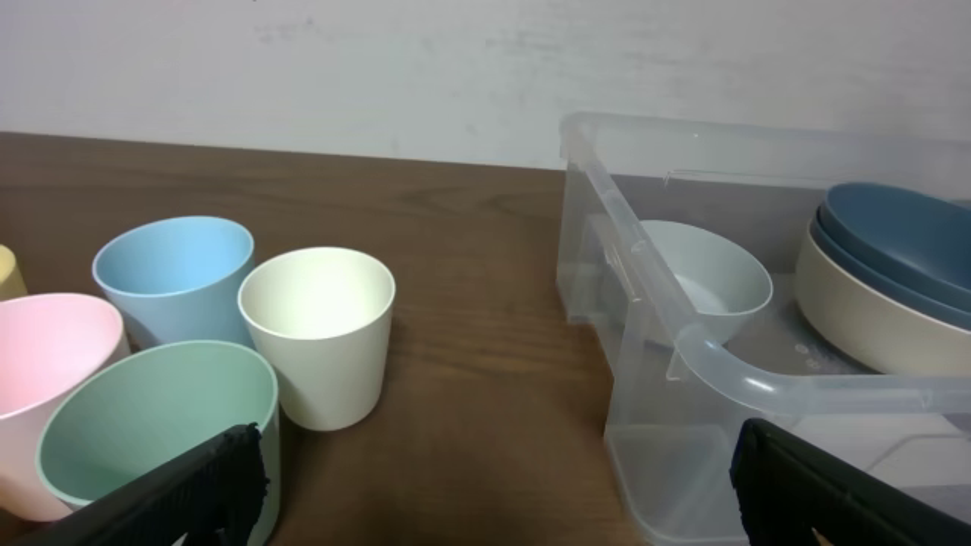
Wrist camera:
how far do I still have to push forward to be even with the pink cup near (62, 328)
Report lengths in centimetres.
Approx. 12.9 cm.
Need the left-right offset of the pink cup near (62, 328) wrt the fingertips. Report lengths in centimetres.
It's 20.6 cm to the left.
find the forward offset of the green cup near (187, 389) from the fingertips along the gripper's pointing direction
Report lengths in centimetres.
Looks like 10.5 cm.
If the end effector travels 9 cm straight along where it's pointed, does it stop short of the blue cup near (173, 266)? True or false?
true
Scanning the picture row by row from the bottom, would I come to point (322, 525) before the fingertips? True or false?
True.
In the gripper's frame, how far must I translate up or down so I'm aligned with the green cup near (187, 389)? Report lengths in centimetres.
The gripper should go 7.2 cm down.
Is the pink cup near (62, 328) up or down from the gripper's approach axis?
Go down.
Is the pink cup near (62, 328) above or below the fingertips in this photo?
In the photo, the pink cup near (62, 328) is above the fingertips.
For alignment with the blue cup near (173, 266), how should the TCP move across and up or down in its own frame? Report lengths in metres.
It's 0.190 m to the left and 0.054 m down in the gripper's frame.
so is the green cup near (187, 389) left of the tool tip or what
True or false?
true
